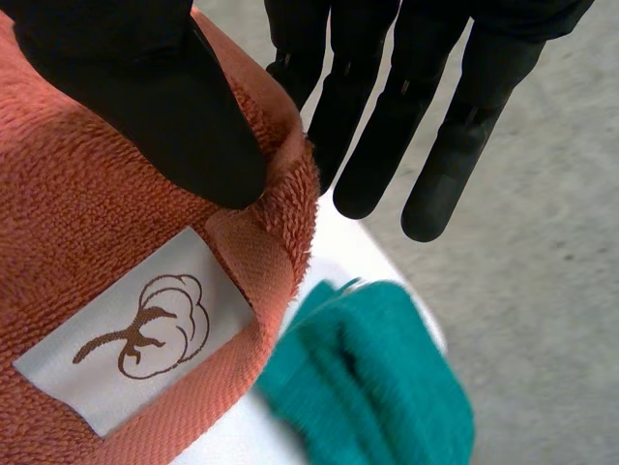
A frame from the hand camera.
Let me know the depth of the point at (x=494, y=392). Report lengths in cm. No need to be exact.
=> 62 cm or so.
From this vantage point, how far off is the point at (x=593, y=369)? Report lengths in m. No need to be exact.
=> The camera is 0.56 m from the point at (x=593, y=369).
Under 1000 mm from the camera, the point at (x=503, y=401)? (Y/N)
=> Y.
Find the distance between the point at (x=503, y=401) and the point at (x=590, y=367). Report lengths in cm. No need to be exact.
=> They're about 14 cm apart.
